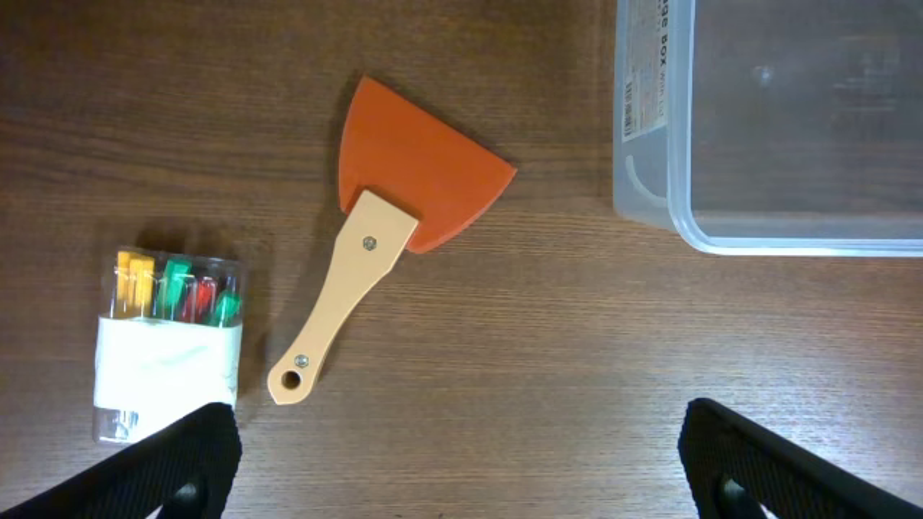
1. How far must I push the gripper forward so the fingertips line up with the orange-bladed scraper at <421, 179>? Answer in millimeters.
The approach depth from the fingertips to the orange-bladed scraper at <421, 179> is about 179 mm.
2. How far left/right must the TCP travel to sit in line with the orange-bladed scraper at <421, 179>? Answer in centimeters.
The arm's lateral step to align the jaws with the orange-bladed scraper at <421, 179> is 2.2 cm to the left.
